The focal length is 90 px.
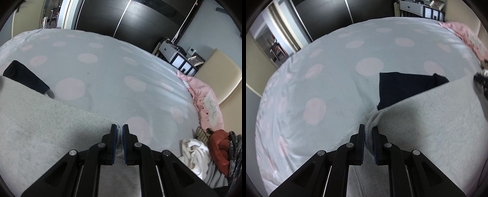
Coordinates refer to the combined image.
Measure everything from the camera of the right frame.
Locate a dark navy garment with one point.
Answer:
(406,87)

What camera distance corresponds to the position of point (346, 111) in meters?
0.226

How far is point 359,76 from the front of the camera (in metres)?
0.270

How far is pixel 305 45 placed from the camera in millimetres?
1056

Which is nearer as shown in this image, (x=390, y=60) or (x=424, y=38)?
(x=390, y=60)

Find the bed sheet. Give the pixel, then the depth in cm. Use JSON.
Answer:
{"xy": [337, 63], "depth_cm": 33.1}

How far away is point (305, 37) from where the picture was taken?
0.954 m

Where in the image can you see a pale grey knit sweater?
[435, 118]

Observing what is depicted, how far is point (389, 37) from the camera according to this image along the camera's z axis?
14.54 inches

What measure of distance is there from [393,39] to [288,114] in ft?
1.857

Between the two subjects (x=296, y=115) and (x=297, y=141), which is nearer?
(x=297, y=141)

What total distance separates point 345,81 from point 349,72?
3.9 centimetres

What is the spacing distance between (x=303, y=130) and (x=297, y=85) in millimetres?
239

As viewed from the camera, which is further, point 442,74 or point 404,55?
point 404,55

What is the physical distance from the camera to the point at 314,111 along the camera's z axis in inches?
9.80

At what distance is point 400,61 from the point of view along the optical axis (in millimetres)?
275

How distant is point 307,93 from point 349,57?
21.1 cm

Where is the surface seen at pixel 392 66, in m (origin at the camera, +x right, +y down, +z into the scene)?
(0.080, -0.110, 0.267)

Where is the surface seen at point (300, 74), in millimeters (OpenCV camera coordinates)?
(-351, -149, 380)

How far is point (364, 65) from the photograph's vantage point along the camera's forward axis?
0.293 meters
